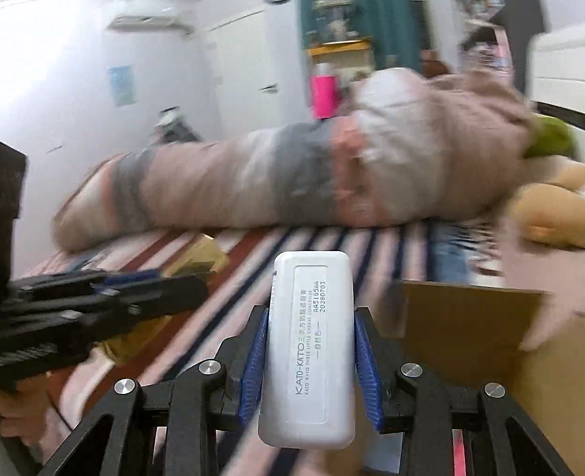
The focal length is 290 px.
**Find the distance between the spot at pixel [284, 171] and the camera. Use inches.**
roughly 25.8 in

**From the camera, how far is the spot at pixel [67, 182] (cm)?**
roughly 178.4 cm

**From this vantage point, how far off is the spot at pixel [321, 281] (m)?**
roughly 0.118 m

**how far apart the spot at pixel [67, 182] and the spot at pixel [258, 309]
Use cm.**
roughly 252.9 cm

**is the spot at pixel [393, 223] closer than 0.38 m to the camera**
no

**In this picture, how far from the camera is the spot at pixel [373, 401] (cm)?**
roughly 7.2 cm

